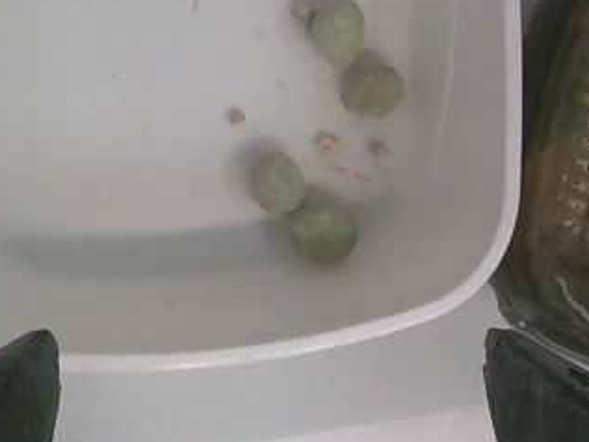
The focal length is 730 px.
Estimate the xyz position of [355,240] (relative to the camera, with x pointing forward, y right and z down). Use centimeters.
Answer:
(38.4, 3.2, 1.1)

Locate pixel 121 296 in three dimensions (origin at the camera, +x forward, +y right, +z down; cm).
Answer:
(36.7, -8.9, 3.9)

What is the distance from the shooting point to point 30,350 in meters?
0.132

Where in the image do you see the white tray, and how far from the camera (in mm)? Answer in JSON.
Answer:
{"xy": [52, 34], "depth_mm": 357}

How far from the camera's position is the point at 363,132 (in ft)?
1.309

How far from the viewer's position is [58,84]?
0.359m

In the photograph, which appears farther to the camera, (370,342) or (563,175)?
(370,342)

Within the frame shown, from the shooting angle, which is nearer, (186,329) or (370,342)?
(186,329)

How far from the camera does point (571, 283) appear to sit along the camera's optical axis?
34.6cm

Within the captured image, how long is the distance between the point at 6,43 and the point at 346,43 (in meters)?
0.168

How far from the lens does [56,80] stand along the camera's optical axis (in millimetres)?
359

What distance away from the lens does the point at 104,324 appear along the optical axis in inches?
14.07

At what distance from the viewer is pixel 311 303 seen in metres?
0.374

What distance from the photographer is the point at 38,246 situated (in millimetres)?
358

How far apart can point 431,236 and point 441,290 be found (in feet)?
0.158

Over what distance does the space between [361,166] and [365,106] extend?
0.033 m

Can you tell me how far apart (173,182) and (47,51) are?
0.089 meters

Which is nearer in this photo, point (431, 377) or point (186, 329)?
point (186, 329)
